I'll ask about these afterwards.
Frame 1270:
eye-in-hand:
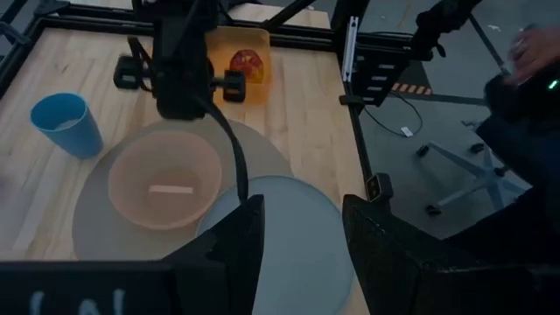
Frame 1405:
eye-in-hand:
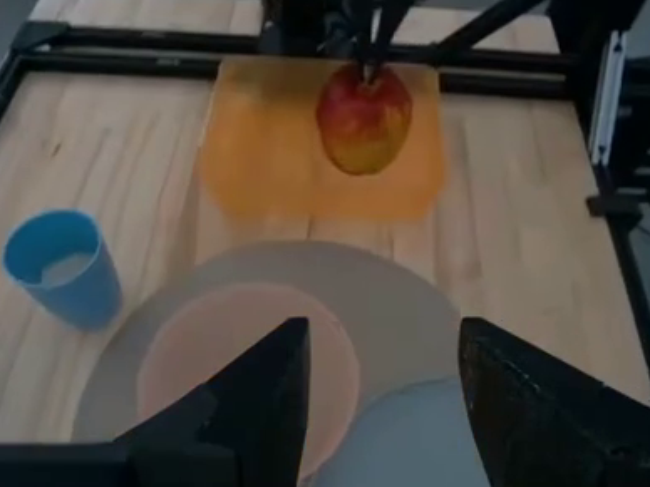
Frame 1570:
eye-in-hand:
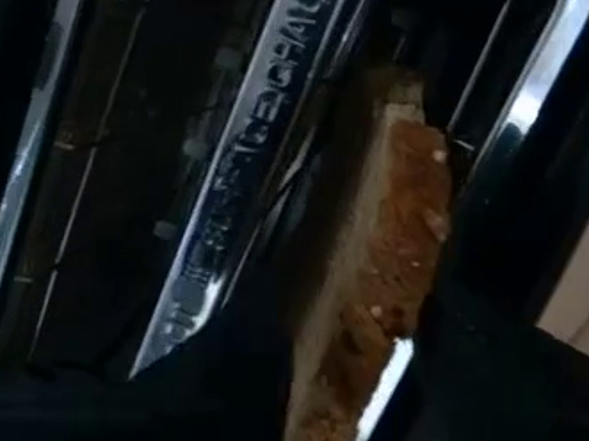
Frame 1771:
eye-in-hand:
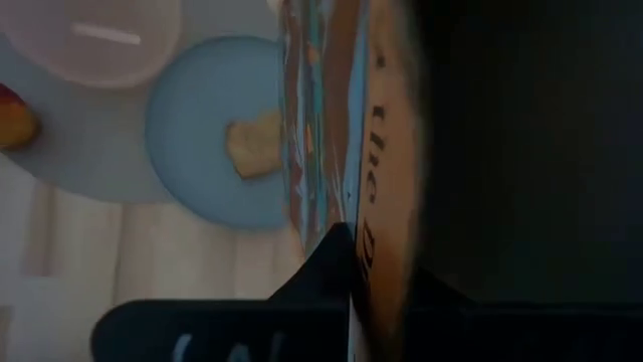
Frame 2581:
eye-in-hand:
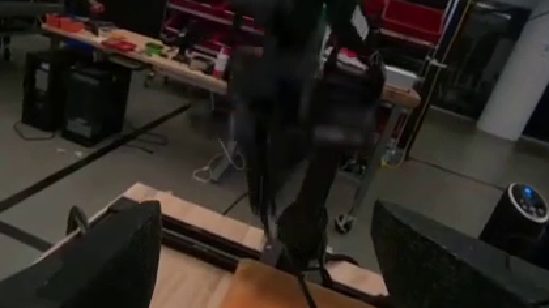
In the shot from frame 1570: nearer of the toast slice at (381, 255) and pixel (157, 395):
Pixel (157, 395).
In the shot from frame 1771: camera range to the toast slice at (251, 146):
433 millimetres.
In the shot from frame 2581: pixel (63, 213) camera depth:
2248 millimetres.
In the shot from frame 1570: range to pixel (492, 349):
73 millimetres.
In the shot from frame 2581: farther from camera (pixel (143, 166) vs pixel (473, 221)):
Pixel (473, 221).
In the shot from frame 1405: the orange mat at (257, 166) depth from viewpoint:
632 millimetres.
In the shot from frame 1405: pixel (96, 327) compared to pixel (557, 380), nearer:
Pixel (557, 380).
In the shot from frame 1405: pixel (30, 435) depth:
461 millimetres.
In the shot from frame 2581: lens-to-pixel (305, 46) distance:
355 millimetres.
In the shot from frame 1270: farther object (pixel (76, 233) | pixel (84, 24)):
Pixel (84, 24).
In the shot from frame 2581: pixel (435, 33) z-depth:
4675 millimetres.
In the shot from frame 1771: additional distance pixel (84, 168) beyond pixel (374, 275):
304 millimetres.
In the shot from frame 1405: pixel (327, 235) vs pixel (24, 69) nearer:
Pixel (327, 235).
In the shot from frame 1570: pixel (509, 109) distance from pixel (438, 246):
22 millimetres.
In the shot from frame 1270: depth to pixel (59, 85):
591 millimetres.
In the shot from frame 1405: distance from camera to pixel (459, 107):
702 millimetres.
